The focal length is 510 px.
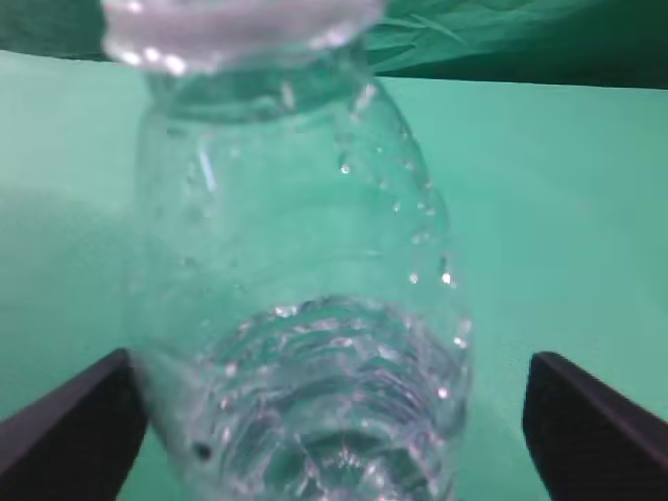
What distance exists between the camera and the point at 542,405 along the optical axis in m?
0.109

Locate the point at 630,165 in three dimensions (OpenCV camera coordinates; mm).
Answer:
(172, -39, 301)

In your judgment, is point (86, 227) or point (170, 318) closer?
point (170, 318)

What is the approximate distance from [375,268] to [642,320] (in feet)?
0.383

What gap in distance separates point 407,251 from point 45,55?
0.571 metres

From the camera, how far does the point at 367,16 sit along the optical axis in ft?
1.510

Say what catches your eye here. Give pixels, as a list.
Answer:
- bottle (302, 292)

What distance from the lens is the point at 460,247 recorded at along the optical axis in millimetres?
262

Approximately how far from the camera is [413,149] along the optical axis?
0.350 metres

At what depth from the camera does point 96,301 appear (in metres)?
0.262

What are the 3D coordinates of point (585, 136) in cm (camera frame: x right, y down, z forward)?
(16.1, -6.2, 33.5)

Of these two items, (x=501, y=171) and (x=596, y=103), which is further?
(x=596, y=103)

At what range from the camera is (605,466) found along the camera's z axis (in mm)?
87

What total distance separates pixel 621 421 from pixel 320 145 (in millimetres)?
300

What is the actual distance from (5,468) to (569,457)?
0.095 meters

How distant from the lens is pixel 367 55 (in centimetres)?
47.6

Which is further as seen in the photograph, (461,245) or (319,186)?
(319,186)

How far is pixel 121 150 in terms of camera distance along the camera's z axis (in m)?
0.395
